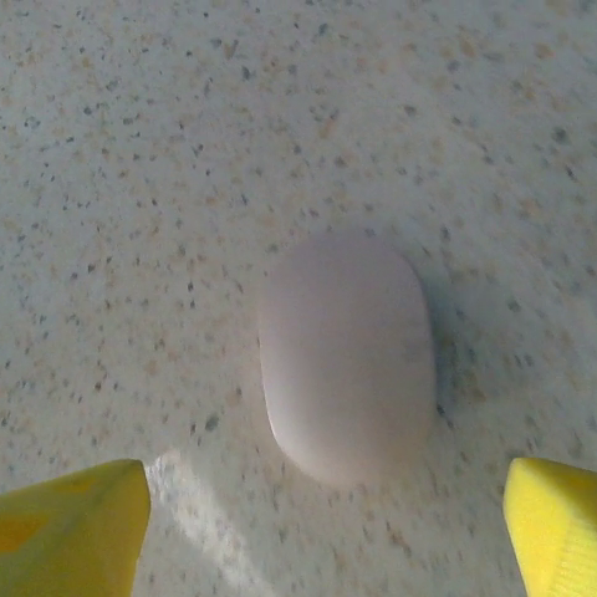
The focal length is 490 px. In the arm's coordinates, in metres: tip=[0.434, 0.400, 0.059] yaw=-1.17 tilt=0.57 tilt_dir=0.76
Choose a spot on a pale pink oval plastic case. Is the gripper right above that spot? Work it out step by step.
Pale pink oval plastic case: at (346, 358)
Going straight down, the gripper lands at: (343, 460)
Offset right in the image ≈ 0.001 m
Offset up in the image ≈ 0.023 m
Image right, in the arm's axes = (cos(yaw), sin(yaw)) = (cos(-1.17), sin(-1.17)) = (0.390, -0.921)
Image up, in the arm's axes = (-sin(yaw), cos(yaw)) = (0.921, 0.390)
Move = offset right · image right + offset up · image up = 0.001 · (0.390, -0.921) + 0.023 · (0.921, 0.390) = (0.022, 0.008) m
Target = tip + move = (0.434, 0.400) + (0.022, 0.008) = (0.456, 0.408) m
Distance to move = √(0.022² + 0.008²) = 0.023 m
Lined up (within 0.02 m)? 0.023 ≥ 0.02, so no
